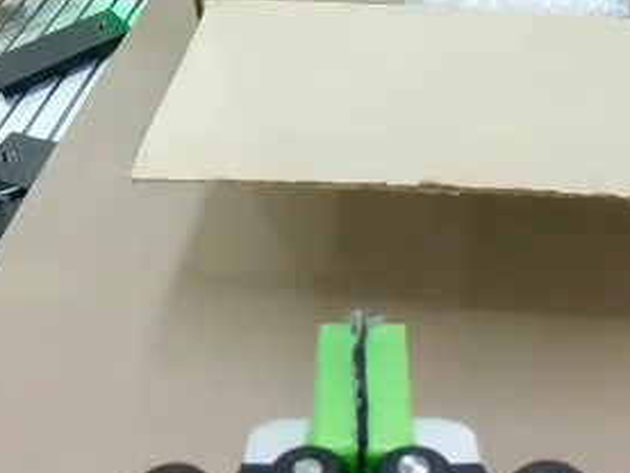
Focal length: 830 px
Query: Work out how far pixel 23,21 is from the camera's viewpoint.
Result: 88.3 cm
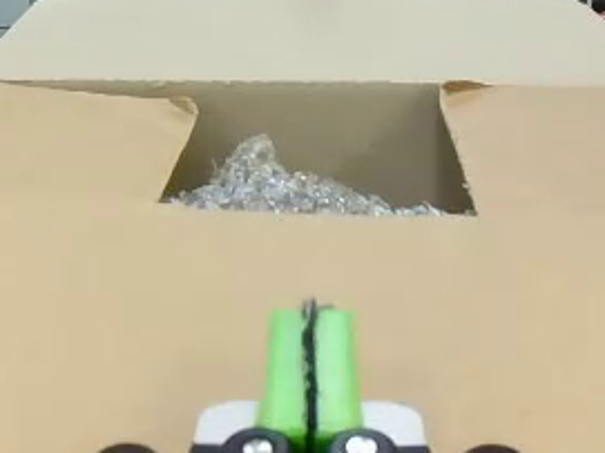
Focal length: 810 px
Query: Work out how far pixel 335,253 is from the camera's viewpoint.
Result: 19.8 cm
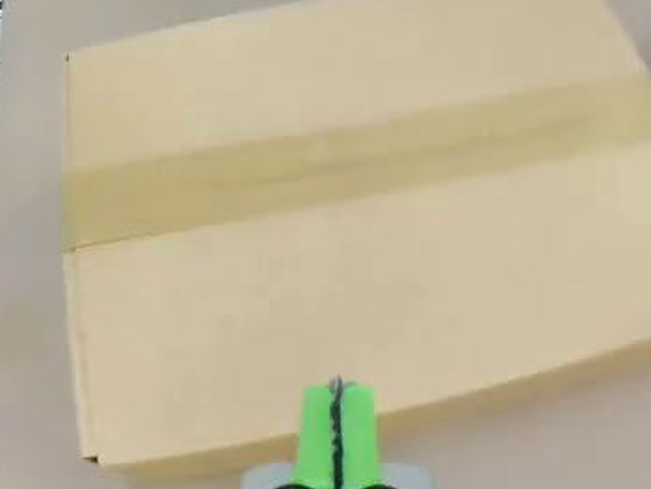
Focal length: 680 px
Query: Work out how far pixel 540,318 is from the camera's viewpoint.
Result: 29.3 cm
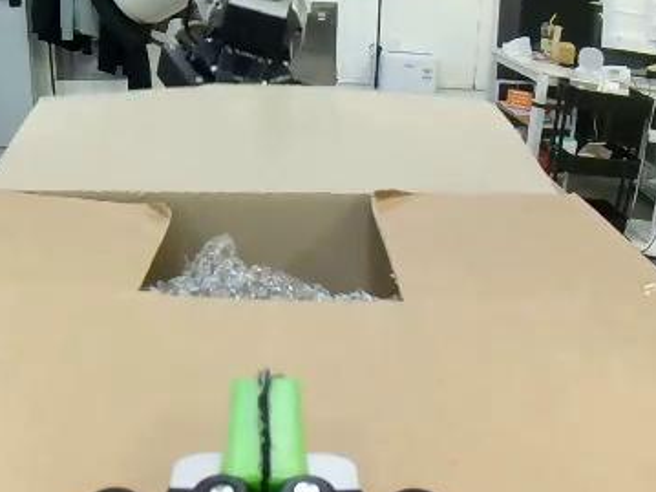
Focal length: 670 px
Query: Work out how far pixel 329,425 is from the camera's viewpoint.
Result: 15.7 cm
